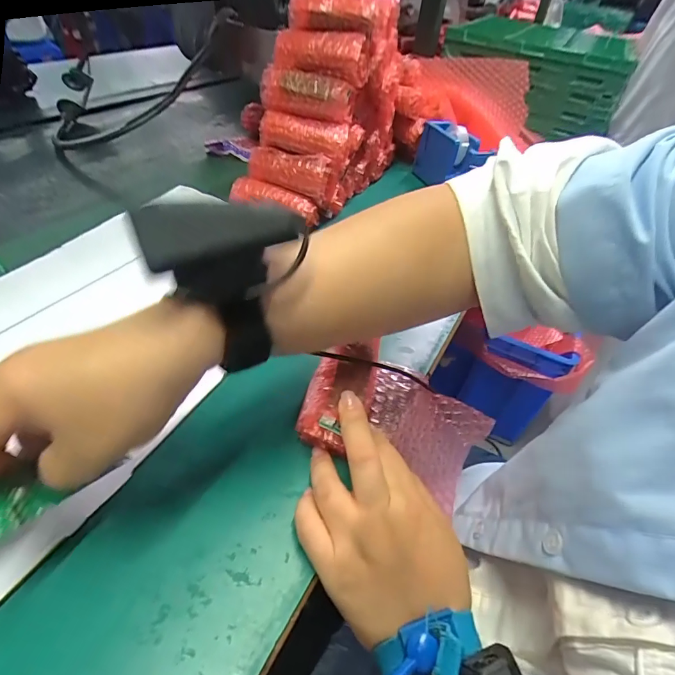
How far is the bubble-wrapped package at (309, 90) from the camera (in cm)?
46.8
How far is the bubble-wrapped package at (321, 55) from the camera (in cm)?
46.3
